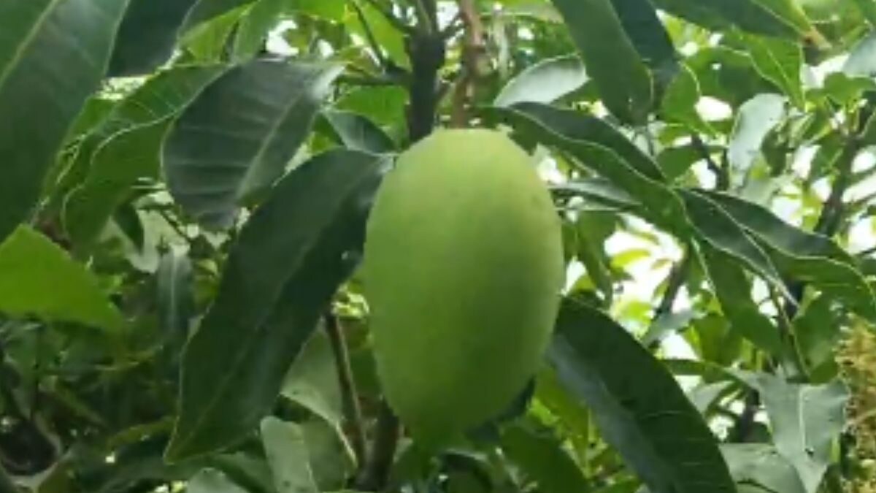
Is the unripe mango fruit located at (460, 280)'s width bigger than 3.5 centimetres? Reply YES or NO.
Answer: YES
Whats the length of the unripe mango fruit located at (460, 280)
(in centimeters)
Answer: 10.8 centimetres
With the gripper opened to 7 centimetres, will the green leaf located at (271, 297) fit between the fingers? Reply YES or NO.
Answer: YES
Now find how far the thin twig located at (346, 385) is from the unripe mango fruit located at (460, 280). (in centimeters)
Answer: 28.2 centimetres
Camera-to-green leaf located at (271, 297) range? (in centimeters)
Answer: 97.8 centimetres
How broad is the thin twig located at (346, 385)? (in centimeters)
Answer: 0.6 centimetres
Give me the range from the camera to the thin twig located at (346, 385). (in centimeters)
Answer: 113.7 centimetres
